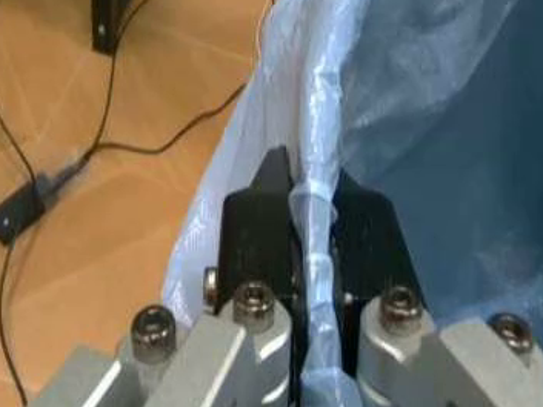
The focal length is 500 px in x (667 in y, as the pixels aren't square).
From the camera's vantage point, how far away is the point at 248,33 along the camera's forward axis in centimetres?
138.2

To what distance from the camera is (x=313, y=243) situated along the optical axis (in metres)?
0.097

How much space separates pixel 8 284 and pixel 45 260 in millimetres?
70

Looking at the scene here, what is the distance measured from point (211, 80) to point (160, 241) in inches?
15.71

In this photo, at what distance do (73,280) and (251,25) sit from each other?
2.471ft

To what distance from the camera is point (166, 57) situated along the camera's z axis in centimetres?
125.9

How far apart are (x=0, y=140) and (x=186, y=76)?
443 millimetres

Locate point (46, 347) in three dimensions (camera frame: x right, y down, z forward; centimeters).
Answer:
(-38.6, 18.6, 84.8)

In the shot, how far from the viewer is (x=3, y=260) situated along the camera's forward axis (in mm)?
903

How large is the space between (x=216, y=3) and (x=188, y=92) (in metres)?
0.304

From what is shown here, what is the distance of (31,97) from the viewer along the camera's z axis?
1101 mm

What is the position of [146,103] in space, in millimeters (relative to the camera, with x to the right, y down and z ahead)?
(-296, -179, 1170)

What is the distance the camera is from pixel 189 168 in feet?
3.625

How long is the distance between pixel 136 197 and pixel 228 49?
0.456 m

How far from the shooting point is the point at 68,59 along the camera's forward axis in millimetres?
1182

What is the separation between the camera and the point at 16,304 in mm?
869

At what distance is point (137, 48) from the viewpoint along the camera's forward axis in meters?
1.251

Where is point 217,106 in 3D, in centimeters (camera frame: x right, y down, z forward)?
(-13.2, -17.9, 121.7)
